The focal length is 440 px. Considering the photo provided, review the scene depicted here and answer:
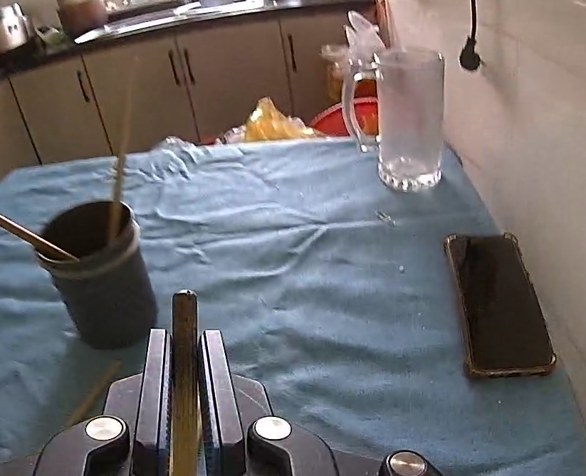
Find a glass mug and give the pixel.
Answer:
(406, 122)

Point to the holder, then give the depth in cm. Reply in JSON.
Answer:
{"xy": [100, 285], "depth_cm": 29.1}

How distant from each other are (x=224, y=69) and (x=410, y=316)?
4.272 ft

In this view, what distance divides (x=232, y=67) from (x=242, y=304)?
1249 millimetres

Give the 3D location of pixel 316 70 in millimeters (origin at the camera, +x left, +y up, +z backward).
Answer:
(-102, 572, -1438)

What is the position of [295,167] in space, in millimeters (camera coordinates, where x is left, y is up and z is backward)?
(-5, 90, -561)

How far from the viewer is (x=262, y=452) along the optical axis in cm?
7.7

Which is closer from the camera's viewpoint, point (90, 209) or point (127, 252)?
point (127, 252)

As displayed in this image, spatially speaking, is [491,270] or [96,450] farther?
[491,270]

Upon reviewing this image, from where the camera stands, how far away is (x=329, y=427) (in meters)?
0.275

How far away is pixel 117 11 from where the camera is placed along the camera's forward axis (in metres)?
1.739

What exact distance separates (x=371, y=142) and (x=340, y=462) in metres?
0.486

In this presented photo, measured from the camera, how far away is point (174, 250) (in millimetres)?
436

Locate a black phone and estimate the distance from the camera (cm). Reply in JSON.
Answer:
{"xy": [499, 302], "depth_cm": 34.1}

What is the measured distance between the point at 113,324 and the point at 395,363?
220 millimetres

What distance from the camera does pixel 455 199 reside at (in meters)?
0.479

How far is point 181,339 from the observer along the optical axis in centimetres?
11.1

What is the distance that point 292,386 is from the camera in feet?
0.997

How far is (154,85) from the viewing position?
57.27 inches

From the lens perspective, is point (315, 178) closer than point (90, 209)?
No
